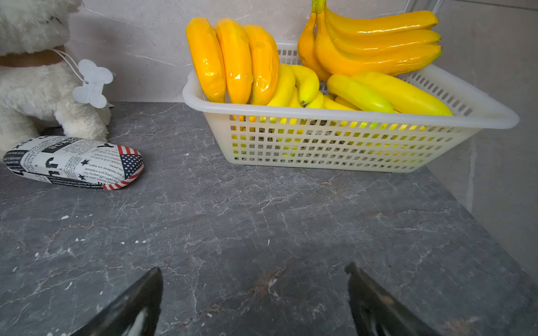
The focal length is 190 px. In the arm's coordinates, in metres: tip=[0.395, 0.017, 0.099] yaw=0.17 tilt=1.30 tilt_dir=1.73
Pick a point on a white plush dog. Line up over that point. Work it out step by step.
White plush dog: pixel (38, 103)
Where the gripper would land: (254, 319)
Gap right in the picture ≈ -0.275 m
Gap up in the picture ≈ 0.182 m
Picture right, in the arm's axes = (cos(yaw), sin(yaw)) = (cos(0.17), sin(0.17)) = (0.986, 0.169)
Picture up, in the arm's axes = (-sin(yaw), cos(yaw)) = (-0.169, 0.986)
Move = gap right × picture right + gap up × picture up = -0.275 × (0.986, 0.169) + 0.182 × (-0.169, 0.986) = (-0.302, 0.133) m
Target = tip + move = (0.395, 0.017) + (-0.302, 0.133) = (0.093, 0.150) m
Length of the move = √((-0.302)² + 0.133²) = 0.330 m
Lined up already (within 0.02 m)? 0.330 ≥ 0.02, so no
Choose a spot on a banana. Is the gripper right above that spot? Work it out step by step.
Banana: pixel (206, 54)
Where the gripper would land: (254, 319)
Gap right in the picture ≈ -0.061 m
Gap up in the picture ≈ 0.183 m
Picture right, in the arm's axes = (cos(yaw), sin(yaw)) = (cos(0.17), sin(0.17)) = (0.986, 0.169)
Picture up, in the arm's axes = (-sin(yaw), cos(yaw)) = (-0.169, 0.986)
Move = gap right × picture right + gap up × picture up = -0.061 × (0.986, 0.169) + 0.183 × (-0.169, 0.986) = (-0.091, 0.170) m
Target = tip + move = (0.395, 0.017) + (-0.091, 0.170) = (0.304, 0.187) m
Length of the move = √((-0.091)² + 0.170²) = 0.193 m
Lined up (within 0.02 m)? 0.193 ≥ 0.02, so no
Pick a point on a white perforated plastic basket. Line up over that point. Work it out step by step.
White perforated plastic basket: pixel (264, 135)
Where the gripper would land: (254, 319)
Gap right in the picture ≈ 0.003 m
Gap up in the picture ≈ 0.144 m
Picture right, in the arm's axes = (cos(yaw), sin(yaw)) = (cos(0.17), sin(0.17)) = (0.986, 0.169)
Picture up, in the arm's axes = (-sin(yaw), cos(yaw)) = (-0.169, 0.986)
Move = gap right × picture right + gap up × picture up = 0.003 × (0.986, 0.169) + 0.144 × (-0.169, 0.986) = (-0.021, 0.142) m
Target = tip + move = (0.395, 0.017) + (-0.021, 0.142) = (0.374, 0.159) m
Length of the move = √((-0.021)² + 0.142²) = 0.144 m
Lined up already (within 0.02 m)? 0.144 ≥ 0.02, so no
